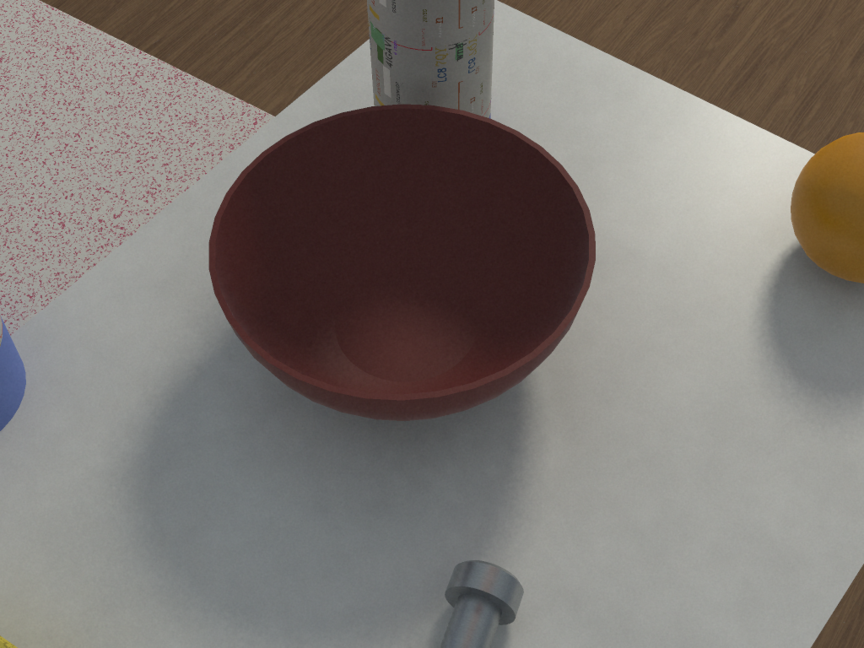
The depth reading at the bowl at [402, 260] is sixty-five centimetres.
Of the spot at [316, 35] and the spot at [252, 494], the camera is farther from the spot at [316, 35].
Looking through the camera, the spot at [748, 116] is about one hundred seventy-four centimetres away.
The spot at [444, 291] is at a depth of sixty-four centimetres.
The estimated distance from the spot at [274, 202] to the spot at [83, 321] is twelve centimetres.
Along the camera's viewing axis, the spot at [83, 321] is sixty-three centimetres out.
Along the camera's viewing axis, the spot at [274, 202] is sixty-two centimetres out.
